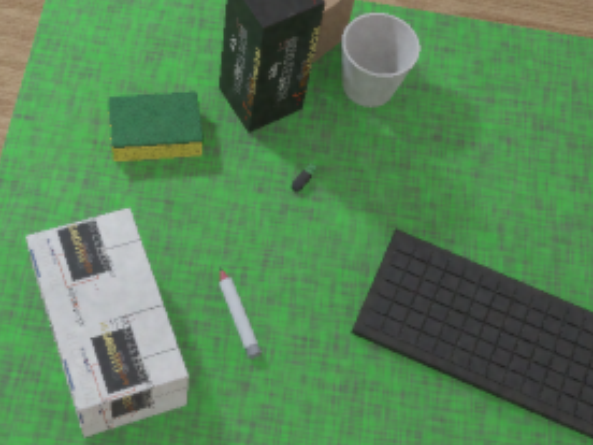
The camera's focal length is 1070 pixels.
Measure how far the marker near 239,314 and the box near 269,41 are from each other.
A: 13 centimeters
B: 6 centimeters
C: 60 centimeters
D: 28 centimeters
D
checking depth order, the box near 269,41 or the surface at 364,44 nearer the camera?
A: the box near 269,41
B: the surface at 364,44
A
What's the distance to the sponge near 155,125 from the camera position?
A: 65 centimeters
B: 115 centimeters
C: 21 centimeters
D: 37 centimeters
B
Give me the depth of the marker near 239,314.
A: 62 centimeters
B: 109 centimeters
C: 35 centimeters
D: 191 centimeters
B
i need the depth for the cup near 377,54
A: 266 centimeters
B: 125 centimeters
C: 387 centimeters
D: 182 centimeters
B
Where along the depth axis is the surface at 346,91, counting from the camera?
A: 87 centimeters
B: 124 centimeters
B
